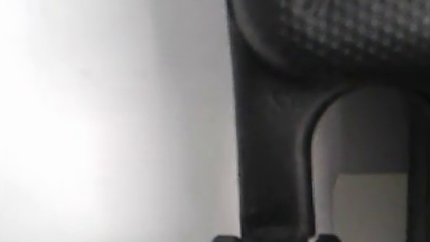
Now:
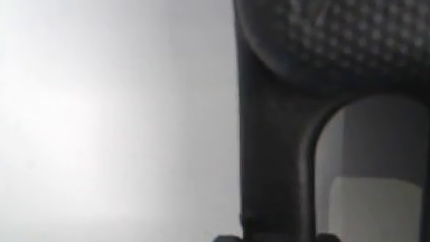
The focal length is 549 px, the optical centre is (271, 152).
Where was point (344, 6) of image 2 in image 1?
moved
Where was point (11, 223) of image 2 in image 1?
out of view
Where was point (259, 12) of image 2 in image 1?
moved
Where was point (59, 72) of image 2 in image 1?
out of view
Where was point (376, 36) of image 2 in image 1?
moved
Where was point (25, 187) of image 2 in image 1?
out of view
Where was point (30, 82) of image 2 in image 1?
out of view
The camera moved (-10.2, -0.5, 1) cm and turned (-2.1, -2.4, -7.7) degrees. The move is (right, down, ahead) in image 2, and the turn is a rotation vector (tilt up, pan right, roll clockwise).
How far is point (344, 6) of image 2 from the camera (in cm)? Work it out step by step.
Same point in image 1: it moved, so can't triangulate
Depth ≈ 8.7 cm
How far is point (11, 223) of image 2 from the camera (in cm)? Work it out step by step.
Same point in image 1: out of view, so can't triangulate
Depth ≈ 15.1 cm
